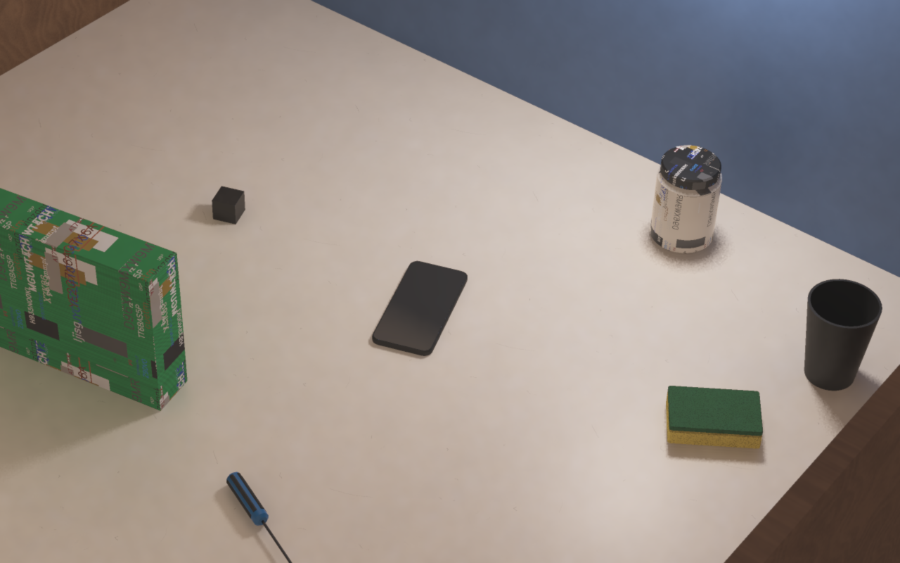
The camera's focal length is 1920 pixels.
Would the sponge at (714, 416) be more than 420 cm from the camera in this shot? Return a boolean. false
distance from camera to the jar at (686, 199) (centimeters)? 225
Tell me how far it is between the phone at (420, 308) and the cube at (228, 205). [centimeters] 28
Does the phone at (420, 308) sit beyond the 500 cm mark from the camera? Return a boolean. false
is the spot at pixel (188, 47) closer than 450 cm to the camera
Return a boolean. true
